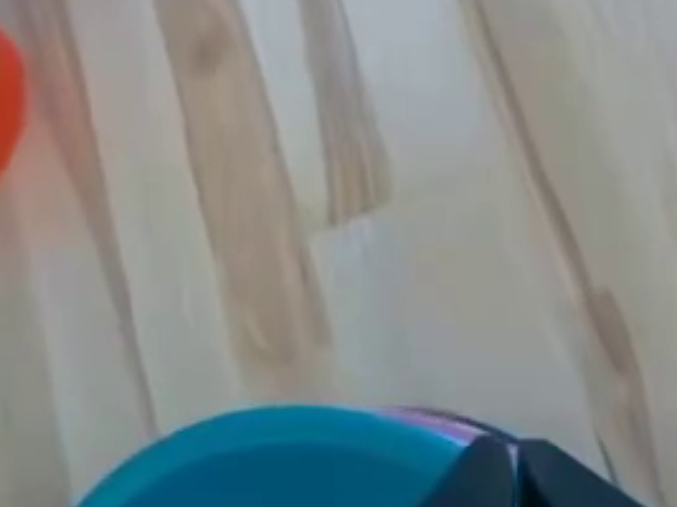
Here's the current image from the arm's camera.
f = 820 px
Of the surface at (444, 219) and the surface at (632, 439), the camera is farther from the surface at (444, 219).
From the surface at (452, 138) to the surface at (46, 269) it is 20 cm.
In this image, the depth of the surface at (609, 51) is roughly 32 cm.
The segment joining the surface at (632, 439) and the surface at (609, 51) has a length of 15 cm.
The surface at (51, 302) is at a depth of 39 cm.
Given the surface at (462, 143) and the surface at (46, 269), the farther one from the lens is the surface at (46, 269).
